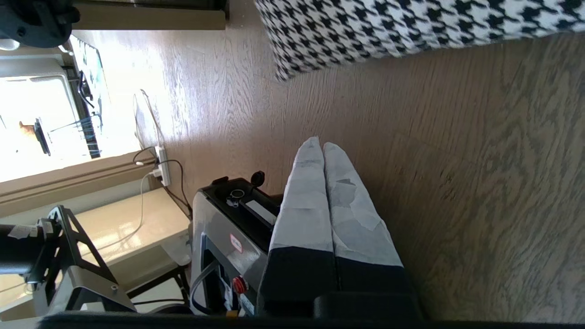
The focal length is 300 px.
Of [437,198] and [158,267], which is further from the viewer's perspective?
[158,267]

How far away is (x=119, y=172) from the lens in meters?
1.50

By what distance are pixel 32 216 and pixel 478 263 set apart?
172.7 centimetres

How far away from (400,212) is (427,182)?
8.0 centimetres

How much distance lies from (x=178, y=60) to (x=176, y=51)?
2.9 centimetres

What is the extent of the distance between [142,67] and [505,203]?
57.90 inches

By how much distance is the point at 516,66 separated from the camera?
325mm

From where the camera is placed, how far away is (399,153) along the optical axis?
47.1cm

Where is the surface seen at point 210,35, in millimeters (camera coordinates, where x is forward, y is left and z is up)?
(805, 231, 357)

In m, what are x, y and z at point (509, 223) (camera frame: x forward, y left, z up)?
(0.378, -0.275, -0.073)

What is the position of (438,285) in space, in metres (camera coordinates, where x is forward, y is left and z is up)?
(0.485, -0.237, -0.197)

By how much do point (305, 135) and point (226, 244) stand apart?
11.17 inches

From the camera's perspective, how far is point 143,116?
1597 mm

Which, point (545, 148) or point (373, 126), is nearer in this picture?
point (545, 148)

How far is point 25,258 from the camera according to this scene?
51.0cm

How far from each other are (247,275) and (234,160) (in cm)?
53.1

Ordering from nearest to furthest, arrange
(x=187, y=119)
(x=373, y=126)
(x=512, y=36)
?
(x=512, y=36) < (x=373, y=126) < (x=187, y=119)

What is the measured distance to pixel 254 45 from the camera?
670 millimetres

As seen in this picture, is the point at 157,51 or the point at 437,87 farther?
the point at 157,51

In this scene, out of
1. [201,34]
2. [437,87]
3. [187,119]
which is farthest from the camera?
[187,119]

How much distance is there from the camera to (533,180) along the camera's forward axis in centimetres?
34.5

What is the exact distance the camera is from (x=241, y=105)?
78.9cm

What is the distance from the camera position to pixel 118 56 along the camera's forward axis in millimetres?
1632
